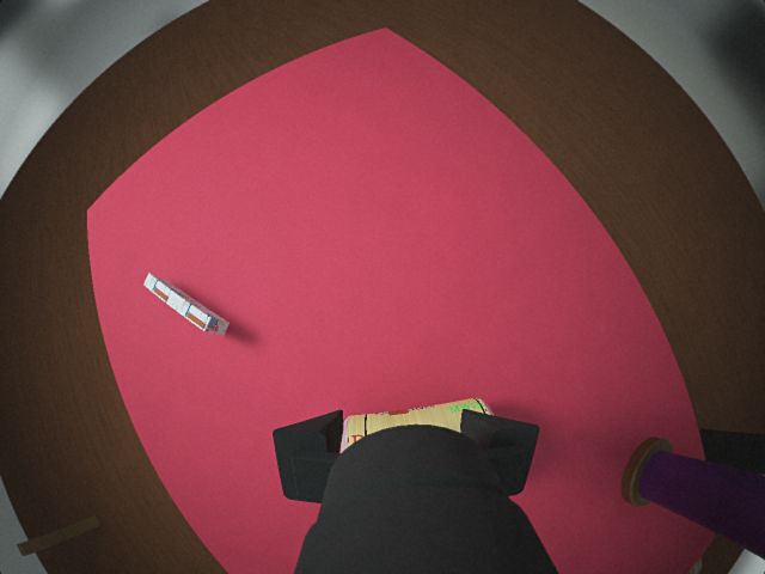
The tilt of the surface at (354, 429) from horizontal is 58°.
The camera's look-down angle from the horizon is 76°.
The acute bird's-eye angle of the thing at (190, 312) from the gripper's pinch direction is 25°.
